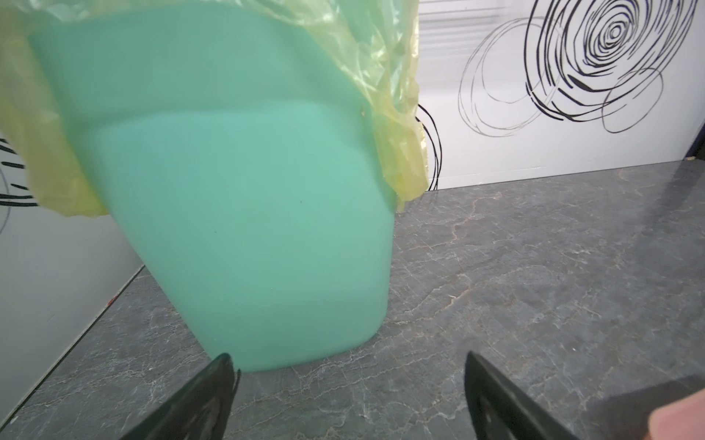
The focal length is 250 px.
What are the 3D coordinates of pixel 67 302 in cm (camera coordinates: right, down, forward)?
(-37.2, 9.8, 32.4)

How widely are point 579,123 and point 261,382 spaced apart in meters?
0.733

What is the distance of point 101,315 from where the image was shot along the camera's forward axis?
29.5 centimetres

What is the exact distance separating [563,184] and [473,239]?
28.8 cm

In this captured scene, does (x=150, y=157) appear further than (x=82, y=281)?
No

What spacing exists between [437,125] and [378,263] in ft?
1.367

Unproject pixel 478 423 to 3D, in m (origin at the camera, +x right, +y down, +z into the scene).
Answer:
(0.044, 0.064, 0.084)

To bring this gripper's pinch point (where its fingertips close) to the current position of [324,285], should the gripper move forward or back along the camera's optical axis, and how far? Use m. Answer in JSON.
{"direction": "forward", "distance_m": 0.082}

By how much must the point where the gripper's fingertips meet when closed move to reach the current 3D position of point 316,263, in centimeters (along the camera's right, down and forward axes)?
(-2.1, -2.6, 6.9)

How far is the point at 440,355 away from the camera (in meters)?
0.226

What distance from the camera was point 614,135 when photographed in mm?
549

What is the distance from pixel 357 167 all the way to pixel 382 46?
0.053 meters

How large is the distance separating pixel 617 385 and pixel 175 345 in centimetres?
39.9

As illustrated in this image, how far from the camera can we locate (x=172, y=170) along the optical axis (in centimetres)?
11.7

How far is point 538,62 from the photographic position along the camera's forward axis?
0.471 meters

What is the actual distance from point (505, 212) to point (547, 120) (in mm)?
260

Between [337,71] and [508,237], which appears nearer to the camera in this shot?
[337,71]

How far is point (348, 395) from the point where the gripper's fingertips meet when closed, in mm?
138

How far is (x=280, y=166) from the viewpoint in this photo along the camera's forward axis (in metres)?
0.123

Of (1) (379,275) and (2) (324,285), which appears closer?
(2) (324,285)

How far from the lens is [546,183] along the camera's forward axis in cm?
50.3

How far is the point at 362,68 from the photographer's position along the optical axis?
0.325 ft

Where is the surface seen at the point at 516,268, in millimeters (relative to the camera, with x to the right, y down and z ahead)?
(211, 54, 312)

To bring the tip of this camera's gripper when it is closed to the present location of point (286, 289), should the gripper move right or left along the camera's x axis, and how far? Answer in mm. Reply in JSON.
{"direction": "left", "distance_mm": 42}

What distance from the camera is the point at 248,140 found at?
0.114m

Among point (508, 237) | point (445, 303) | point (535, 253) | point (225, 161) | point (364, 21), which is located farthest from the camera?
point (508, 237)

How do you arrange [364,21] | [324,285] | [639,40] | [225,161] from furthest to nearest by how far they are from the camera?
[639,40], [324,285], [225,161], [364,21]
